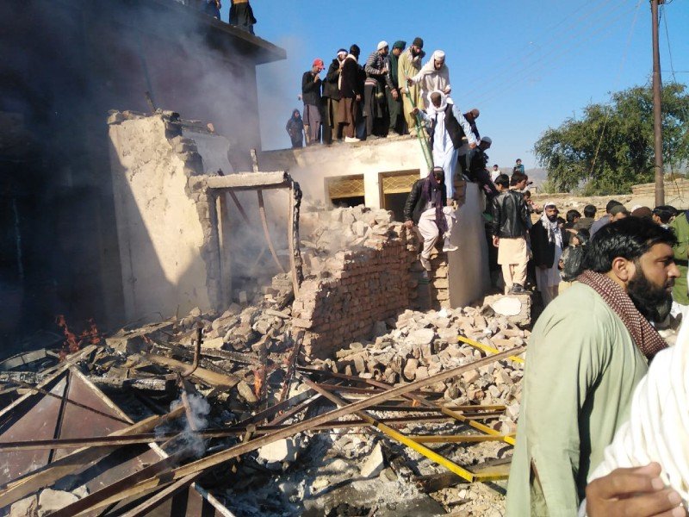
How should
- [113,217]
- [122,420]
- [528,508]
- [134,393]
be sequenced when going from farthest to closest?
1. [113,217]
2. [134,393]
3. [122,420]
4. [528,508]

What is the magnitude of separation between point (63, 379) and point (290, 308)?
3.09 m

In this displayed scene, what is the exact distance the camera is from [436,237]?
819 cm

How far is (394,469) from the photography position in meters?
4.20

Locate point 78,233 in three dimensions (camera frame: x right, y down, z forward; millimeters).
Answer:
(-5458, -504, 9828)

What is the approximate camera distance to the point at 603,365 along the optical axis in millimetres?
1583

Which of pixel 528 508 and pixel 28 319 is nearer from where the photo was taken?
pixel 528 508

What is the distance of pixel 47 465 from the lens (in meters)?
3.21

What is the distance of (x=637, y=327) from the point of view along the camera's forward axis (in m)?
1.70

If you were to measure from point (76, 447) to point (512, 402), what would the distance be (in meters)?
4.30

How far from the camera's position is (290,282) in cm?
719

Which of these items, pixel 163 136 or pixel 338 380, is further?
pixel 163 136

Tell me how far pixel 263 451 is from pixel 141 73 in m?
9.98

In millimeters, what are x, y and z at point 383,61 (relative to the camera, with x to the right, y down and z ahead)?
(883, -4434, 10781)

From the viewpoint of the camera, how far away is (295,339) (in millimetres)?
5852

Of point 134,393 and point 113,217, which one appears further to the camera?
point 113,217

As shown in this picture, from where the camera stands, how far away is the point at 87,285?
995 centimetres

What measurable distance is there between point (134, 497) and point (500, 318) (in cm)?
576

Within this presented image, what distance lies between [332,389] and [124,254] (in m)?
6.75

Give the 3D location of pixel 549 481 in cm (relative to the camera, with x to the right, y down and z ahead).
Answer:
(66, 72, 154)

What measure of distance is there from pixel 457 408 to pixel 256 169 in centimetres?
510

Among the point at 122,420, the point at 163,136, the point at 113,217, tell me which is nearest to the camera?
the point at 122,420

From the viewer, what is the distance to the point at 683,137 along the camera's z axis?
77.6ft
